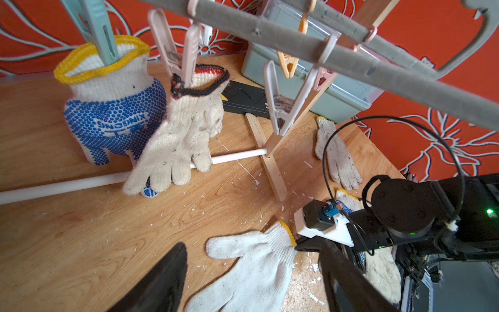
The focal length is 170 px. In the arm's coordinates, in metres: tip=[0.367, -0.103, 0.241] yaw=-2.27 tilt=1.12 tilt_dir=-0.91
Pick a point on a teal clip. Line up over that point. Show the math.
Teal clip: pixel (87, 12)
Going straight down, the gripper lands at: (196, 270)
Offset right in the image ≈ -0.130 m
Offset up in the image ≈ 0.135 m
Image right, in the arm's axes = (cos(yaw), sin(yaw)) = (cos(-2.27), sin(-2.27)) = (-0.644, -0.765)
Image up, in the arm's axes = (-sin(yaw), cos(yaw)) = (0.765, -0.644)
Move = offset right × image right + offset up × image up = -0.130 × (-0.644, -0.765) + 0.135 × (0.765, -0.644) = (0.187, 0.013) m
Goal = tip + move = (0.367, -0.103) + (0.187, 0.013) = (0.554, -0.090) m
Distance to move = √(0.187² + 0.013²) = 0.187 m
Lined up already (within 0.02 m)? 0.187 ≥ 0.02, so no
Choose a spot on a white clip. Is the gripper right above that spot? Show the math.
White clip: pixel (284, 108)
Going straight down, the gripper lands at: (196, 270)
Offset right in the image ≈ 0.017 m
Offset up in the image ≈ 0.087 m
Image right, in the arm's axes = (cos(yaw), sin(yaw)) = (cos(-2.27), sin(-2.27)) = (-0.644, -0.765)
Image up, in the arm's axes = (-sin(yaw), cos(yaw)) = (0.765, -0.644)
Move = offset right × image right + offset up × image up = 0.017 × (-0.644, -0.765) + 0.087 × (0.765, -0.644) = (0.056, -0.069) m
Goal = tip + move = (0.367, -0.103) + (0.056, -0.069) = (0.423, -0.172) m
Distance to move = √(0.056² + (-0.069)²) = 0.089 m
Lined up (within 0.02 m)? 0.089 ≥ 0.02, so no
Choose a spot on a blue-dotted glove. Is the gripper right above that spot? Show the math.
Blue-dotted glove: pixel (115, 109)
Going straight down, the gripper lands at: (196, 270)
Offset right in the image ≈ -0.130 m
Offset up in the image ≈ 0.134 m
Image right, in the arm's axes = (cos(yaw), sin(yaw)) = (cos(-2.27), sin(-2.27)) = (-0.644, -0.765)
Image up, in the arm's axes = (-sin(yaw), cos(yaw)) = (0.765, -0.644)
Move = offset right × image right + offset up × image up = -0.130 × (-0.644, -0.765) + 0.134 × (0.765, -0.644) = (0.186, 0.013) m
Goal = tip + move = (0.367, -0.103) + (0.186, 0.013) = (0.553, -0.090) m
Distance to move = √(0.186² + 0.013²) = 0.186 m
Lined up (within 0.02 m)? 0.186 ≥ 0.02, so no
